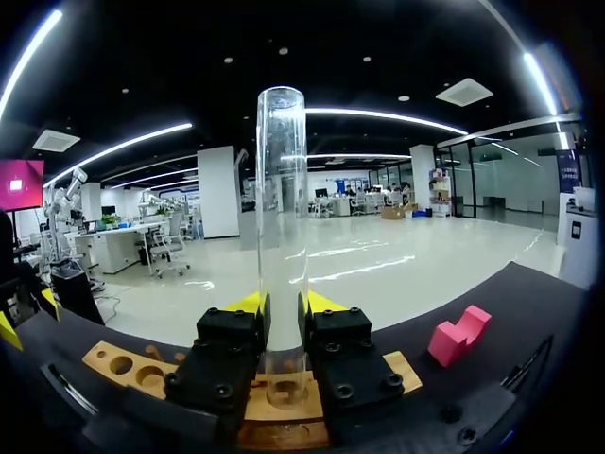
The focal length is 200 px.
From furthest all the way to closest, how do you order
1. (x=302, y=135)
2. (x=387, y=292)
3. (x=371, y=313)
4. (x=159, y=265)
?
1. (x=159, y=265)
2. (x=387, y=292)
3. (x=371, y=313)
4. (x=302, y=135)

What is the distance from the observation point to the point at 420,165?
5031 millimetres

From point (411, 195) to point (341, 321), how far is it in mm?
6551

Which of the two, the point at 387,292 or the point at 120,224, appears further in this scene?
the point at 120,224

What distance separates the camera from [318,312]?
0.286ft

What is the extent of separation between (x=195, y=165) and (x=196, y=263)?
3.245m

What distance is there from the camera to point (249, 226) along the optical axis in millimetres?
3740

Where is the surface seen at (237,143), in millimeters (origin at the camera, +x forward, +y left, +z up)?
(4681, 1331, 1950)

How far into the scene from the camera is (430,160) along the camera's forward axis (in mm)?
4773

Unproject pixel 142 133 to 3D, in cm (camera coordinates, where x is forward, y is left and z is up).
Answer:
(296.0, 301.8, 176.5)

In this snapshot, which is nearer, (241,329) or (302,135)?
(241,329)

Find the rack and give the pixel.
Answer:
[124, 363]

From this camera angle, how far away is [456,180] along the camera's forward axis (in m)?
4.232

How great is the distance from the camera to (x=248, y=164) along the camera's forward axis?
5395 millimetres

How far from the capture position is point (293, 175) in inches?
3.56

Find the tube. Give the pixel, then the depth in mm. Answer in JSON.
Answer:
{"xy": [281, 189], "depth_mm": 90}

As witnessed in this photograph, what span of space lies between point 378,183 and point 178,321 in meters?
5.753

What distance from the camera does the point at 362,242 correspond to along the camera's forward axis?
350.3cm

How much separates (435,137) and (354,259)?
4851mm
